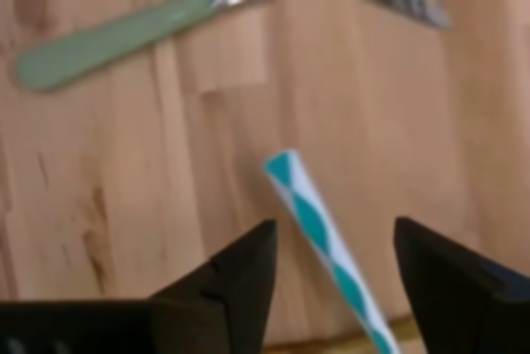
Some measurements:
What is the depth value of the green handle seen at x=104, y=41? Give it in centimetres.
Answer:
15.4
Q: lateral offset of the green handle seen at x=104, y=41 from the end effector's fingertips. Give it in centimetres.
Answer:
11.0 left
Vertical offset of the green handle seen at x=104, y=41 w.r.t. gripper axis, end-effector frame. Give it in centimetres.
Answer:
6.4 up
